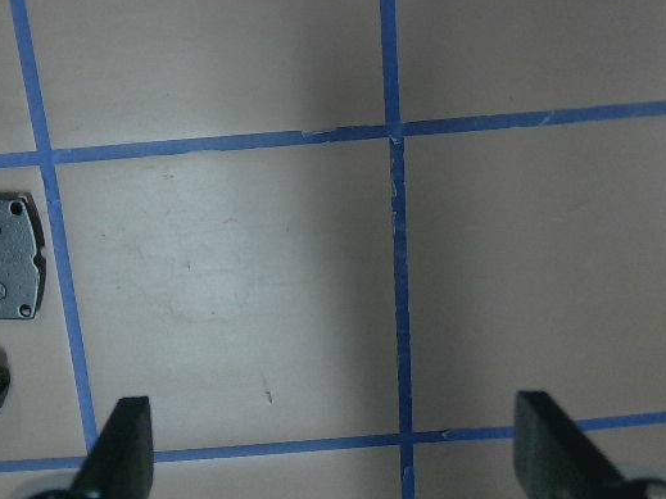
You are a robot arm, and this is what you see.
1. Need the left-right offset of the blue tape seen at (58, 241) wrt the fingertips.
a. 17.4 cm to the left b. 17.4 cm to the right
a
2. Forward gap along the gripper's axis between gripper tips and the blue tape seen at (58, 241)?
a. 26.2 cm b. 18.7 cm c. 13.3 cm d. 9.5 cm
a
